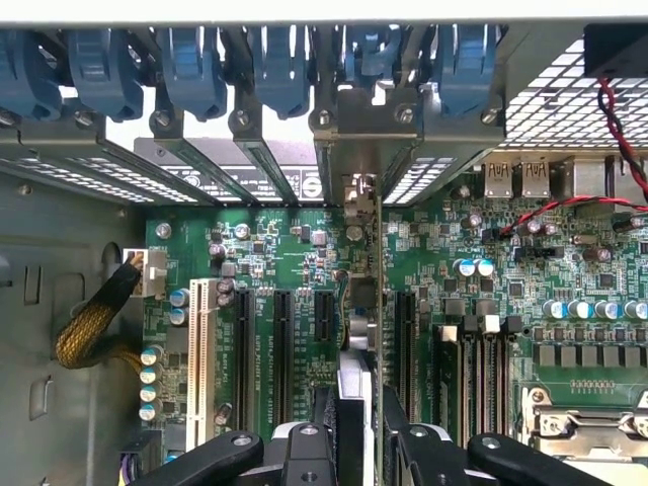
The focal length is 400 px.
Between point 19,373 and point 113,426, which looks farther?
point 113,426

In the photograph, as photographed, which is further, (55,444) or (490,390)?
(490,390)

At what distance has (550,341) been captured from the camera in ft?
0.661

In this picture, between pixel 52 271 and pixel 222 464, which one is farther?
pixel 52 271

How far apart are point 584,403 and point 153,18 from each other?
0.786 feet

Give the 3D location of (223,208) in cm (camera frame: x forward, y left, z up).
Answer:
(21.0, 5.3, 2.1)

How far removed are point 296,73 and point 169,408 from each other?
0.184 meters

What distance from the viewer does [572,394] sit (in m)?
0.200

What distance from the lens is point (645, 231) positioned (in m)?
0.204

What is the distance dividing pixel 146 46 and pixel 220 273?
132 mm

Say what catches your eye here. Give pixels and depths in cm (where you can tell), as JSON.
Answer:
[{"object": "motherboard", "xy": [284, 253], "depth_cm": 20.8}, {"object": "gpu", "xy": [363, 303]}]

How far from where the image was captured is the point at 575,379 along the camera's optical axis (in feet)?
0.656

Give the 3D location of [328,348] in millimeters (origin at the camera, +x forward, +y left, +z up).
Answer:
(206, -3, -52)

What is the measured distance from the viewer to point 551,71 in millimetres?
106

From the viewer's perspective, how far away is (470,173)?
0.643ft

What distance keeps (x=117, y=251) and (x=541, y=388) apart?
22.4cm

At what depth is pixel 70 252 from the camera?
16.4 centimetres

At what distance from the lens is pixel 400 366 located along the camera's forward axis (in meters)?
0.200
